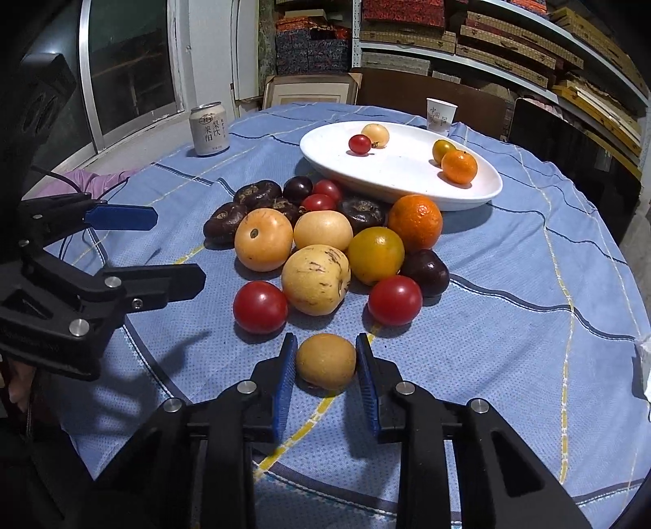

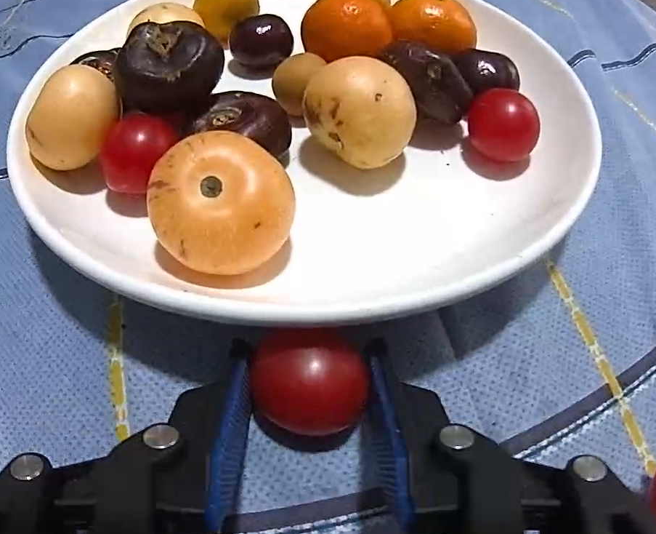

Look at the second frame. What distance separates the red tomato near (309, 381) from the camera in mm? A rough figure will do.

104 mm.

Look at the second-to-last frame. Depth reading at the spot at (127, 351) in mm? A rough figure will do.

121 mm.

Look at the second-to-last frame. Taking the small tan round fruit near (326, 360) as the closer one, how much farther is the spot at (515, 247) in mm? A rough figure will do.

92 mm.

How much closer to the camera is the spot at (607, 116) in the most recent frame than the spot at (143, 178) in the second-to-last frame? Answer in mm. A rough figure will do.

110 mm.

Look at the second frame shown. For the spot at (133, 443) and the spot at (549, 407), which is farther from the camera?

The spot at (549, 407).

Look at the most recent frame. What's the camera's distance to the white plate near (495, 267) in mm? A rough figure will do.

108 mm.

